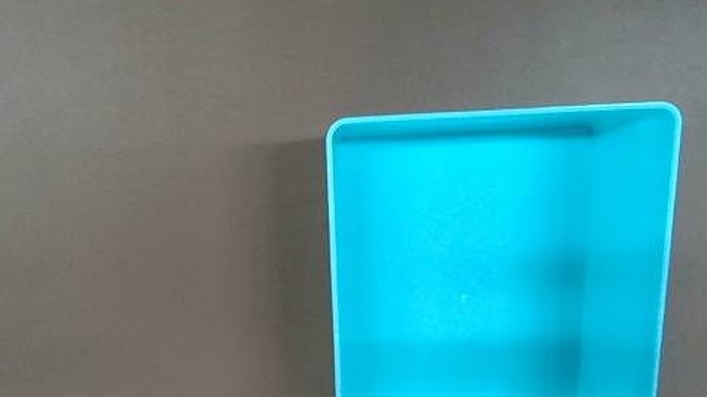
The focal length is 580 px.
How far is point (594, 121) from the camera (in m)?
0.44
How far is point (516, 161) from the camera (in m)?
0.49
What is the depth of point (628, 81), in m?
0.48
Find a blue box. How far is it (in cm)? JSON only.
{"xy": [499, 238], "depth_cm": 50.7}
